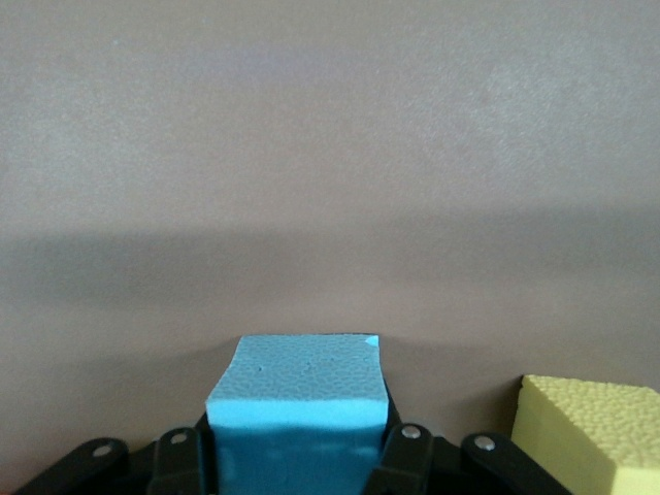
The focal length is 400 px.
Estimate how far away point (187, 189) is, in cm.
16.3
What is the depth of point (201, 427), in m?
0.12
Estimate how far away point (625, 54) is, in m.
0.16
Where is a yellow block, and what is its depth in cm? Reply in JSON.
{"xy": [592, 432], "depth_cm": 14.3}
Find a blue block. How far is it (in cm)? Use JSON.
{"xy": [296, 407], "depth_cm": 11.7}
